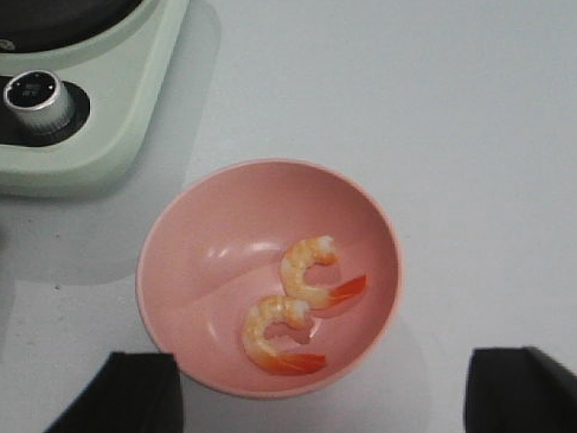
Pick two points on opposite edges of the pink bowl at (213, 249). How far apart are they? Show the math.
Real size ≈ 13.3 cm
Edges: (136, 278), (401, 278)
Size in the image = 401 − 136 = 265 px
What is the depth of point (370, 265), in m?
0.33
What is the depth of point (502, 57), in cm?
45.1
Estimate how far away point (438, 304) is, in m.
0.35
